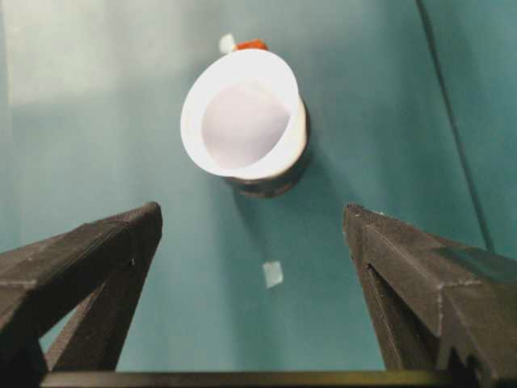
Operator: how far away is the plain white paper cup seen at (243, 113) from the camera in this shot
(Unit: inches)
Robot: 13 inches
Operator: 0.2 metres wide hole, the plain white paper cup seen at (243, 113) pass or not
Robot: Yes
